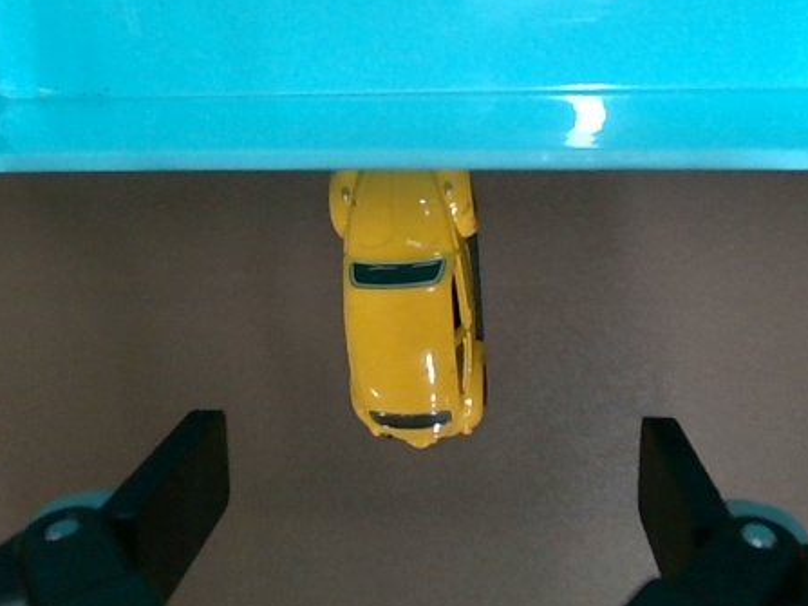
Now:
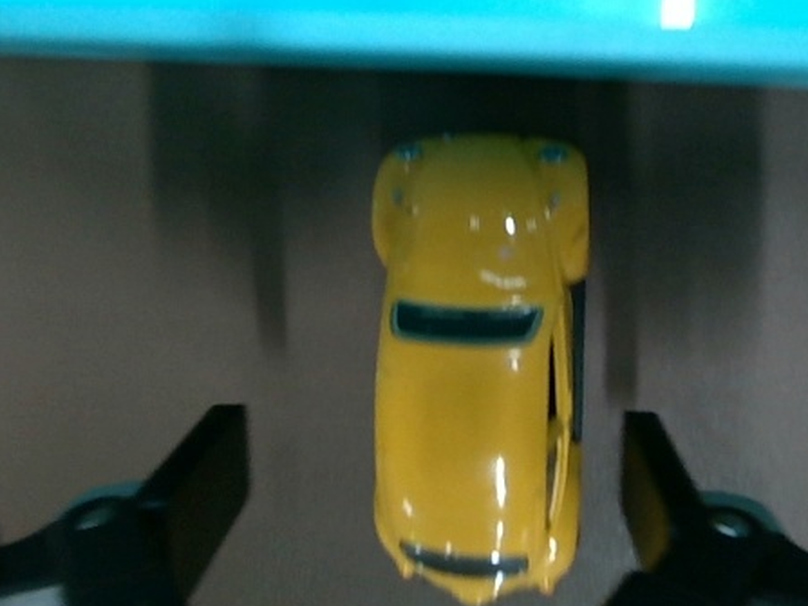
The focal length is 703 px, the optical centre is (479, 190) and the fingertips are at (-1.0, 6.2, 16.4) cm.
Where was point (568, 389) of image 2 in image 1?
[468, 307]
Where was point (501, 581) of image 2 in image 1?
[437, 429]
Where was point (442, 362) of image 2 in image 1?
[385, 298]
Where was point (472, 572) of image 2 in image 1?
[418, 426]
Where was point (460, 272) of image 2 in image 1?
[390, 240]
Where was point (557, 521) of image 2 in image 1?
[468, 389]
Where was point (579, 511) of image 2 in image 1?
[484, 383]
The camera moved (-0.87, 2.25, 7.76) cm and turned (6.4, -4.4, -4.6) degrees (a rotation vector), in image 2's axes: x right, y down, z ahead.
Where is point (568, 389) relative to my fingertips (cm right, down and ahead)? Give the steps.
In image 1: (468, 307)
Lens distortion: small
Corrected for the turn = (468, 307) rotated by (-6.4, 4.4, 4.6) degrees = (510, 391)
Disparity in x = 510 - 568 = -58 px
Pixels from centre = 510 - 479 = 31 px
Depth = (focal length * move right - pixels from centre * move ahead) / disparity = (703 * (-0.87) - 31 * 7.76) / (-58) = (-611.61 - 240.56) / (-58) = -852.17 / (-58) = 14.7 cm
Right of the camera = (x - centre x) * depth / focal length = (568 - 479) * 14.7 / 703 = 1.9 cm
Down from the camera = (y - centre y) * depth / focal length = (389 - 190) * 14.7 / 703 = 4.2 cm
From the fingertips = (right, down, depth) - fingertips = (1.9, 4.2, 14.7) - (-1.0, 6.2, 16.4) = (2.9, -2.0, -1.7) cm
Would closing now pinch that exact spot? no
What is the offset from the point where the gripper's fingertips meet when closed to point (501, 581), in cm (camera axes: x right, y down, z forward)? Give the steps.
In image 1: (437, 429)
Lens distortion: small
Corrected for the turn = (437, 429) rotated by (-6.4, 4.4, 4.6) degrees = (467, 517)
Disparity in y = 517 - 581 = -64 px
Pixels from centre = 517 - 190 = 327 px
Depth = (focal length * move down - pixels from centre * move ahead) / disparity = (703 * 2.25 - 327 * 7.76) / (-64) = (1581.75 - 2537.52) / (-64) = -955.77 / (-64) = 14.9 cm
Right of the camera = (x - centre x) * depth / focal length = (501 - 479) * 14.9 / 703 = 0.5 cm
Down from the camera = (y - centre y) * depth / focal length = (581 - 190) * 14.9 / 703 = 8.3 cm
From the fingertips = (right, down, depth) - fingertips = (0.5, 8.3, 14.9) - (-1.0, 6.2, 16.4) = (1.5, 2.1, -1.5) cm
Would closing now pinch that exact spot? no
